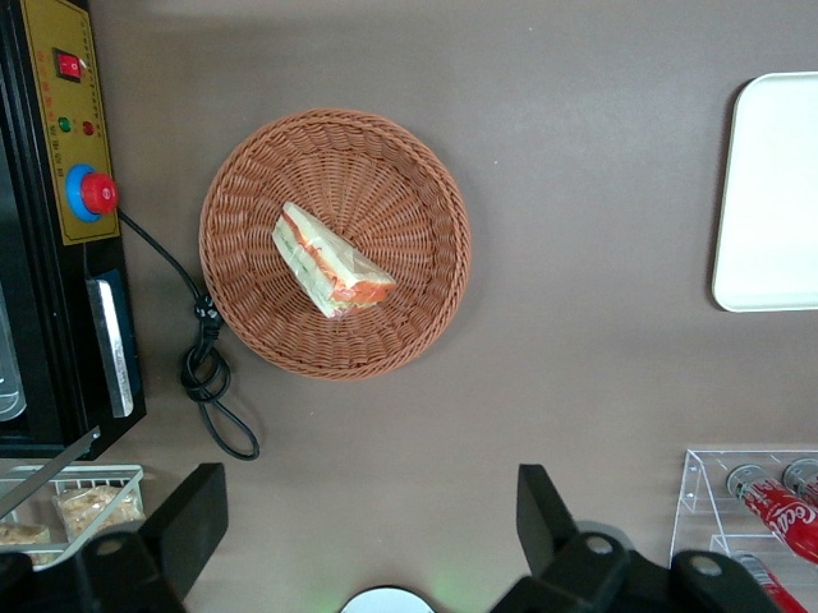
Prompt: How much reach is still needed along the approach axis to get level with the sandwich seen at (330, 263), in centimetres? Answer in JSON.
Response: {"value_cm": 33.3}

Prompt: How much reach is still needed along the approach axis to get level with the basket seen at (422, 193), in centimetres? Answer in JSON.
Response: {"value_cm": 41.1}

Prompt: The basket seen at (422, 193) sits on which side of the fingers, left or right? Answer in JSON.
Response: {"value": "right"}

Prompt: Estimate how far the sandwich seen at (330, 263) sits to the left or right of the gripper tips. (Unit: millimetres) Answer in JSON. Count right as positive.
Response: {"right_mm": -66}

